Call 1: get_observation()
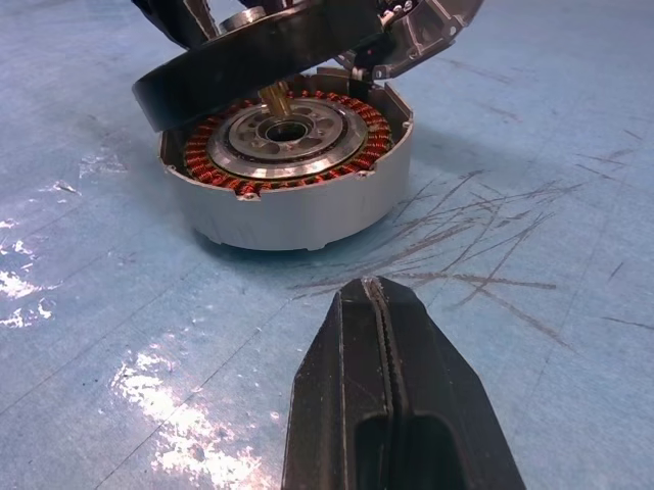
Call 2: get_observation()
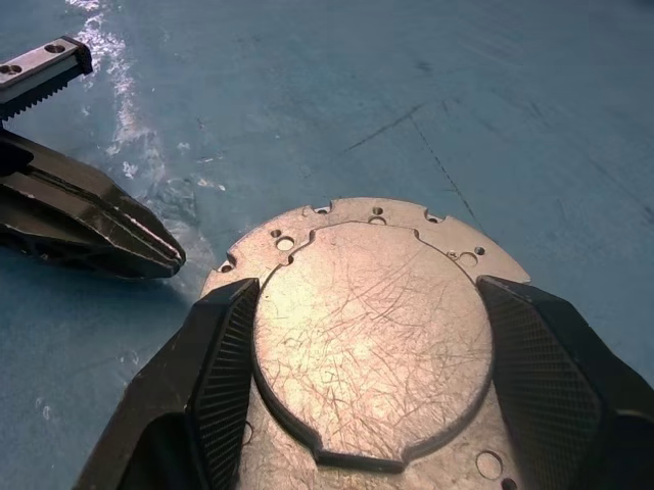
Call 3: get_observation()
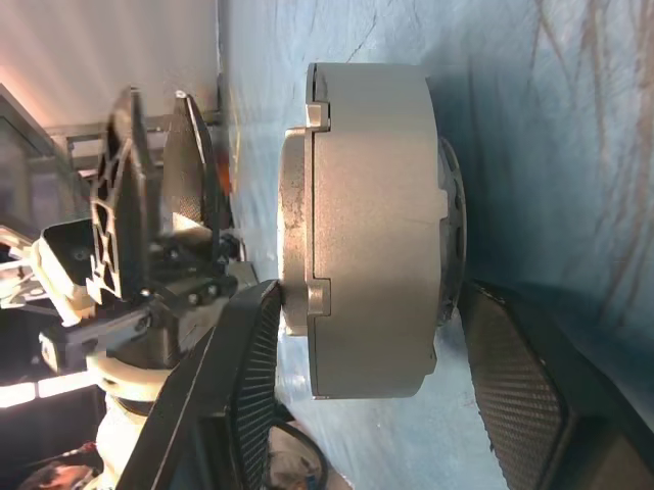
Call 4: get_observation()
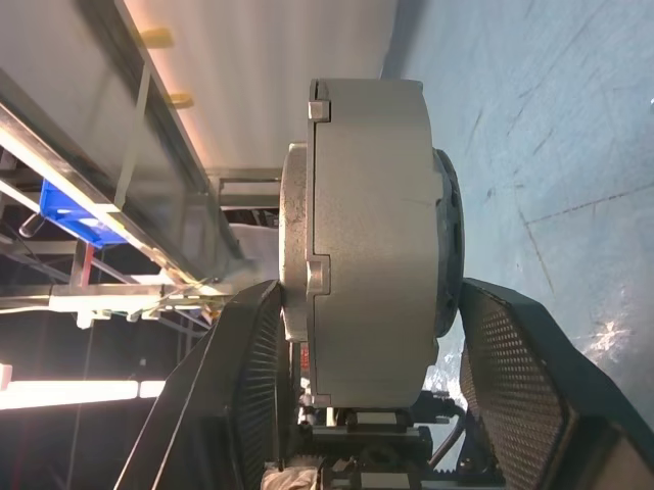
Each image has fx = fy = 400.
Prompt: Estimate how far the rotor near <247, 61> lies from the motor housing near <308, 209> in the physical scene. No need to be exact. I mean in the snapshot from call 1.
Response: 2 in

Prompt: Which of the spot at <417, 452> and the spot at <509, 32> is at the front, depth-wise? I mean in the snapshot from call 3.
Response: the spot at <509, 32>

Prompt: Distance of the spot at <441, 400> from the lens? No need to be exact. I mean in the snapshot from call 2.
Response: 3 in

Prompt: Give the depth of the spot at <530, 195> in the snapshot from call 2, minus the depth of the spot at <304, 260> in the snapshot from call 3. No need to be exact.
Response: 4 in

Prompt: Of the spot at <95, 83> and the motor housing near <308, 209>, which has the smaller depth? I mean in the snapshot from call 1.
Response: the motor housing near <308, 209>

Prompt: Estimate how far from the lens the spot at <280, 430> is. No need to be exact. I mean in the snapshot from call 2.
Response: 3 in

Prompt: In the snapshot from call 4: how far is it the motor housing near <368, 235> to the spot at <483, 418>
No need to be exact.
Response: 2 in

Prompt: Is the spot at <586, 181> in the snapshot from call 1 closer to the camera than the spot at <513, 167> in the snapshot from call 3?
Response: no

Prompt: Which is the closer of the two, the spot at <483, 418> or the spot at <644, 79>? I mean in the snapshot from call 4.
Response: the spot at <483, 418>

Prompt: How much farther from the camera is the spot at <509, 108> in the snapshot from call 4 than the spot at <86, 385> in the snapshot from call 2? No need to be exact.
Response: 6 in

